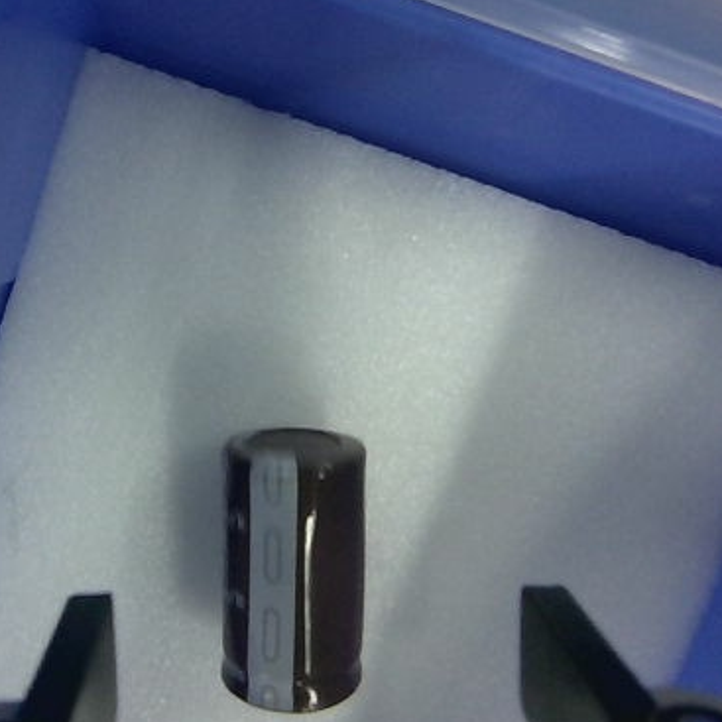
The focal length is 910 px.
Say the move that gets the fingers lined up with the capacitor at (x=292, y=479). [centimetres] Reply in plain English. It needs 0.3cm to the left and 1.9cm up.
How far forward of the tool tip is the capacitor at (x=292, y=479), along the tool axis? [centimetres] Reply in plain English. 2.5cm ahead.
